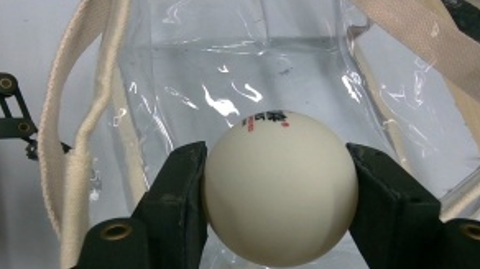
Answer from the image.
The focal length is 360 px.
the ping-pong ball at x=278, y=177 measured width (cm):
3.7
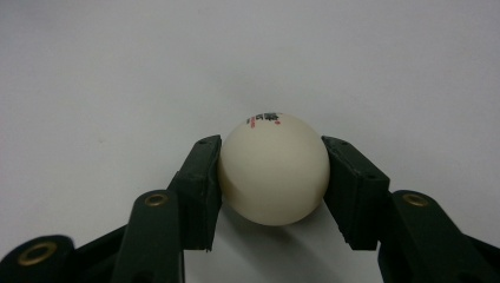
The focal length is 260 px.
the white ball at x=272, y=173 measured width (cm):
3.4
